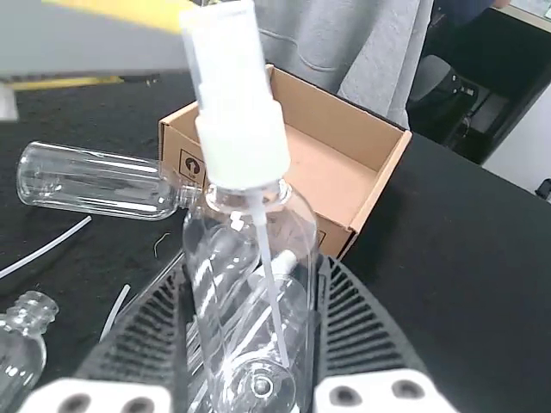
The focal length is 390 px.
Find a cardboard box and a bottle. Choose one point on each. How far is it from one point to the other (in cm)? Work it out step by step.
Cardboard box: pixel (347, 151), depth ≈ 38.3 cm
Bottle: pixel (79, 180), depth ≈ 25.8 cm
Gap in the image plane ≈ 20.4 cm
Depth gap = 38.3 - 25.8 = 12.5 cm
Total distance = √(gap in the image plane² + depth gap²) = √(20.4² + 12.5²) = 23.9 cm
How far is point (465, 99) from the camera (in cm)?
104.8
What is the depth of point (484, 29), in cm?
125.9
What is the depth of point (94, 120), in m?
0.341
